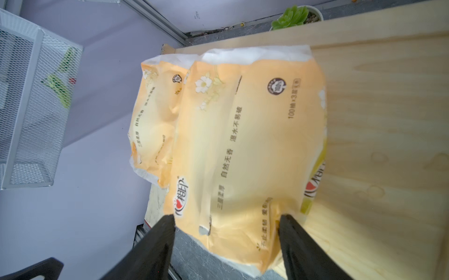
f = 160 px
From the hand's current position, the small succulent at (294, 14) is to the right.
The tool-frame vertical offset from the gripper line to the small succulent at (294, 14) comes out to 13.8 centimeters up.
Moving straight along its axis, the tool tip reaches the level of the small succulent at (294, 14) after 24.2 centimeters.
